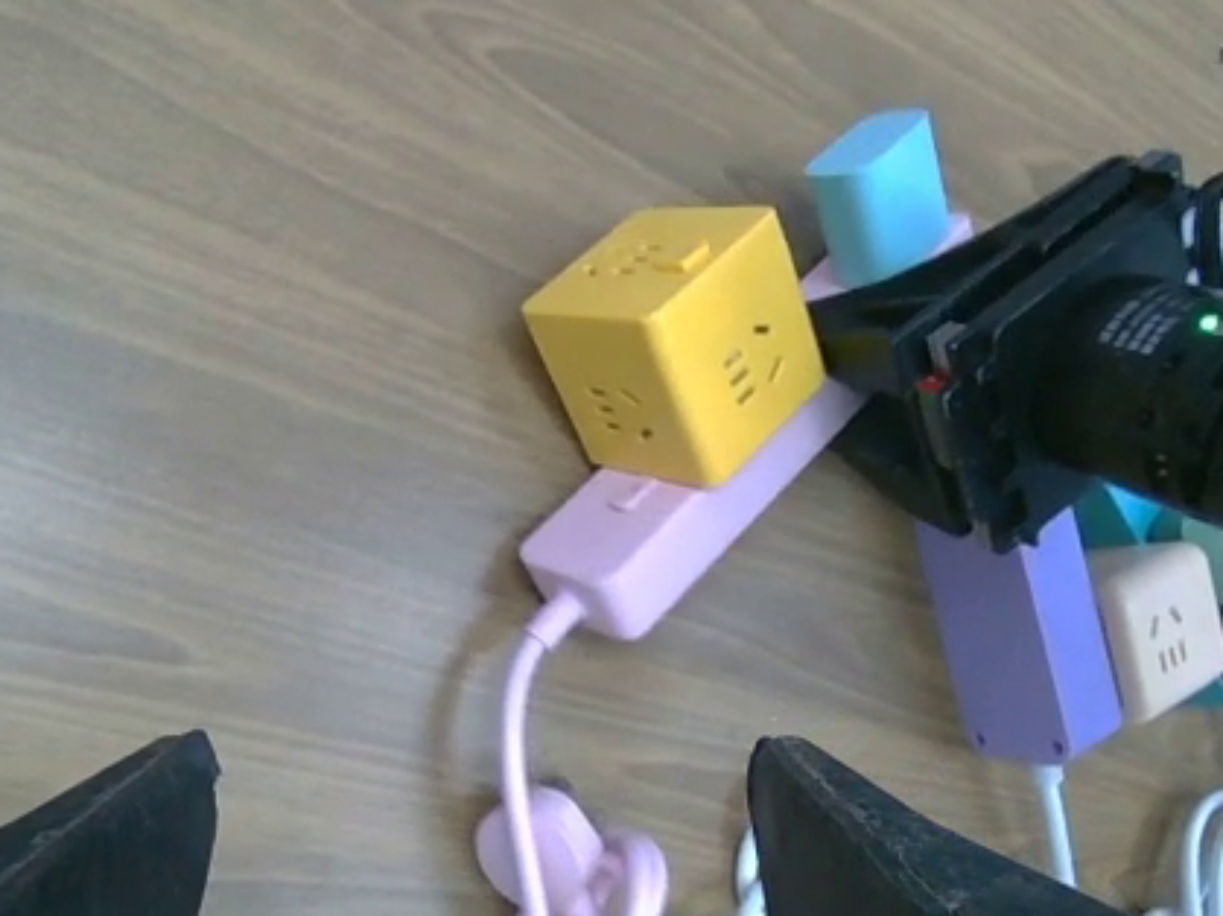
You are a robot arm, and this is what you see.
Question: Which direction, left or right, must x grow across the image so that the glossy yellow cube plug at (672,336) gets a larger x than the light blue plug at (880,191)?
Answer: left

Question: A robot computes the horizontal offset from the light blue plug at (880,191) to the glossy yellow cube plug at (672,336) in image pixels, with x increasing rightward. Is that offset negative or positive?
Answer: negative

